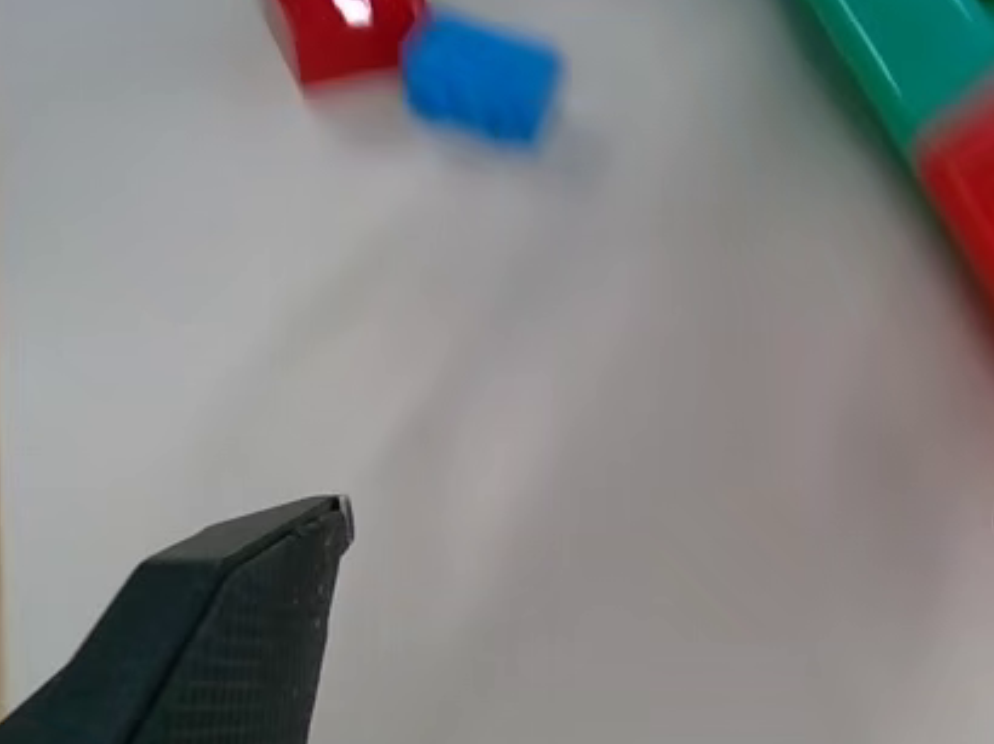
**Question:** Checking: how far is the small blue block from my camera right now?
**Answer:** Around 215 mm.

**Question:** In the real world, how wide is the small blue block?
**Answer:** Around 34 mm.

